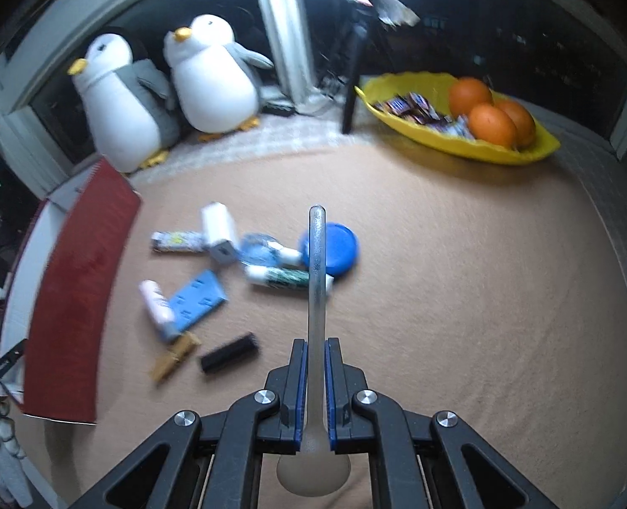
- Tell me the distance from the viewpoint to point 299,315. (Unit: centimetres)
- Around 20.6 cm.
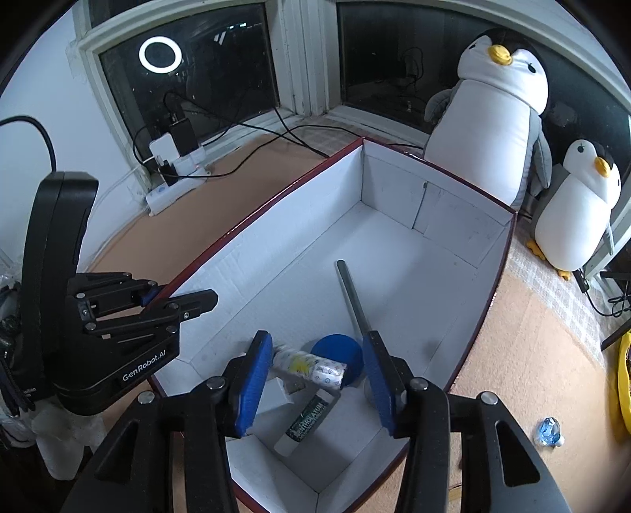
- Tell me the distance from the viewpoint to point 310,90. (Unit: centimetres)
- Around 46.4 cm.
